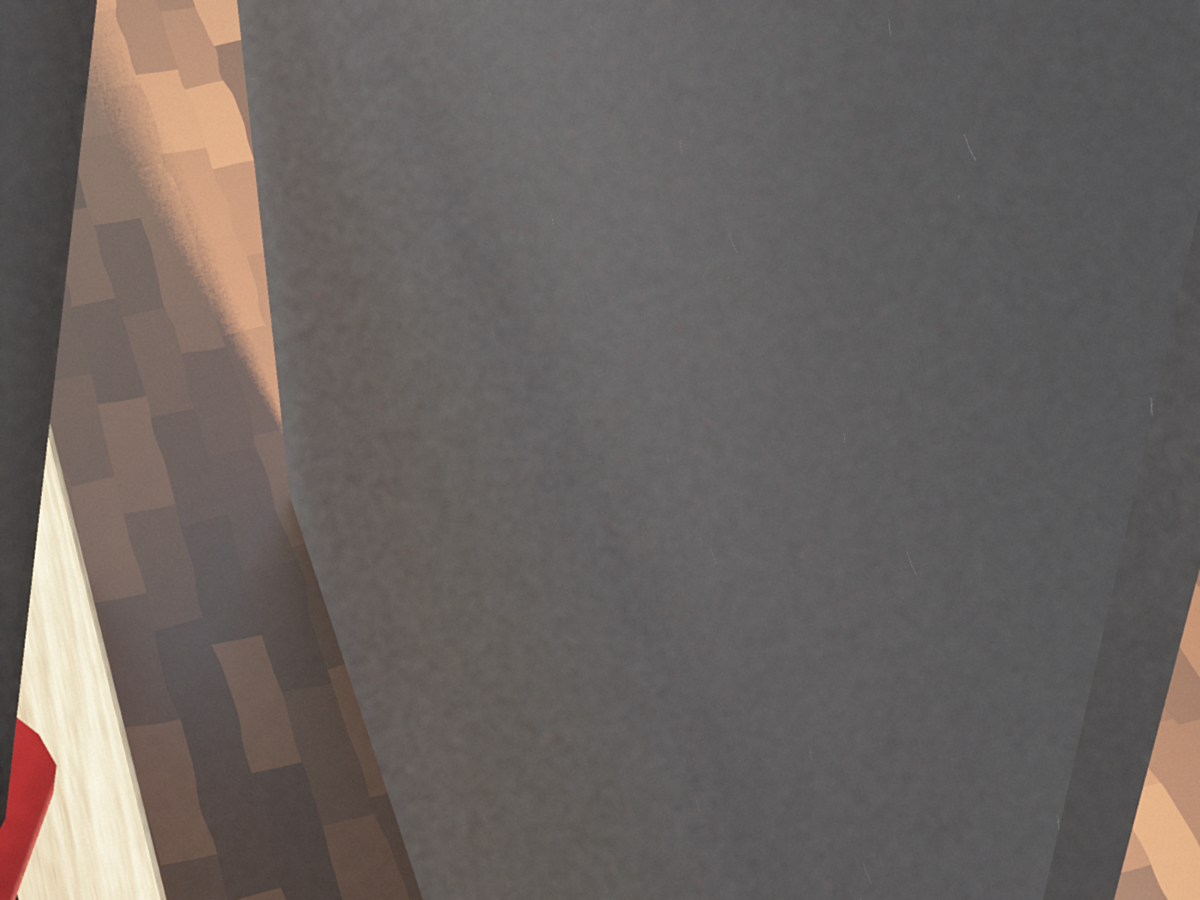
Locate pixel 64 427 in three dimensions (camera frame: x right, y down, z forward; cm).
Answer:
(-43.3, -1.8, 205.8)

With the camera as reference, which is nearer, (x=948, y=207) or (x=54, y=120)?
(x=54, y=120)

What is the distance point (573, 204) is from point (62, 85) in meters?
0.452

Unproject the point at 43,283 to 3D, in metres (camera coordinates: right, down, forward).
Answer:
(-0.109, -0.033, 0.497)

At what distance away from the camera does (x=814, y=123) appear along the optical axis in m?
0.642

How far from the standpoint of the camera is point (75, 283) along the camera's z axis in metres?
2.184

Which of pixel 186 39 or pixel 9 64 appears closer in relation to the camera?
pixel 9 64

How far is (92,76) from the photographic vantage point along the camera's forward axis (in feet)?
7.861

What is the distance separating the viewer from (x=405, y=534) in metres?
1.457

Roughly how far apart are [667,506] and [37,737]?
270 millimetres

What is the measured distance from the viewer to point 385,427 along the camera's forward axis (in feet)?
4.739

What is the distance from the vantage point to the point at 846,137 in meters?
0.622

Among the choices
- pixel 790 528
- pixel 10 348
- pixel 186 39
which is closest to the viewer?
pixel 10 348

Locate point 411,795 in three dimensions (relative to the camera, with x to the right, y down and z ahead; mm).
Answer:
(-124, 227, 1675)

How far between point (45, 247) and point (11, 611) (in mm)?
112

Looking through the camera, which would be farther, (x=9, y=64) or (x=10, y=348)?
(x=10, y=348)

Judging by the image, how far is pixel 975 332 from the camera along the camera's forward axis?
0.568 metres

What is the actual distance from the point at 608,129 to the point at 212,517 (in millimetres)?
1202

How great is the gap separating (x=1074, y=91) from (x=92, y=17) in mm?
187

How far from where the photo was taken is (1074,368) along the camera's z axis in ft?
1.710

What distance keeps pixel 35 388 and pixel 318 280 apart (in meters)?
1.071

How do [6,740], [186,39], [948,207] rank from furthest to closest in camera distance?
1. [186,39]
2. [6,740]
3. [948,207]

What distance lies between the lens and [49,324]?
510 mm
